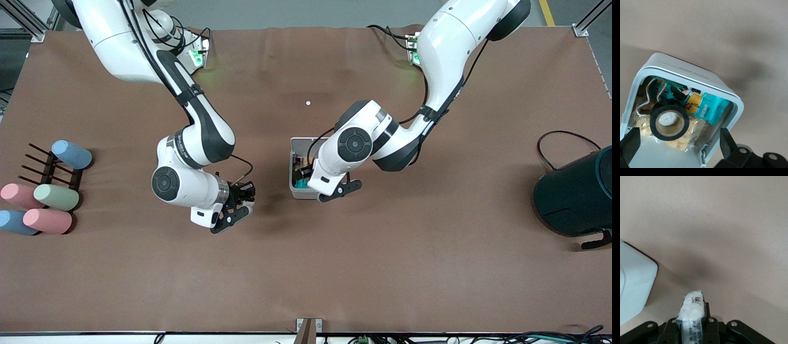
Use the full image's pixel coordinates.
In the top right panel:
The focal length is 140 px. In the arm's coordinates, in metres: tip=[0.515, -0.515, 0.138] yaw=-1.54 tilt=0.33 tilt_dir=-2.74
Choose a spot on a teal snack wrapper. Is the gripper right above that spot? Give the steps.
Teal snack wrapper: at (706, 107)
Spot straight below the gripper: (679, 127)
Error right in the picture ≈ 0.040 m
Error up in the picture ≈ 0.020 m
Picture right, in the arm's axes = (cos(yaw), sin(yaw)) = (cos(-1.54), sin(-1.54)) = (0.031, -1.000)
Picture up, in the arm's axes = (-sin(yaw), cos(yaw)) = (1.000, 0.031)
Move = error right × picture right + error up × picture up = 0.040 × (0.031, -1.000) + 0.020 × (1.000, 0.031) = (0.021, -0.039) m
Target = tip + move = (0.515, -0.515) + (0.021, -0.039) = (0.536, -0.554) m
Distance to move = √(0.021² + (-0.039)²) = 0.044 m
Lined up (within 0.02 m)? 0.044 ≥ 0.02, so no
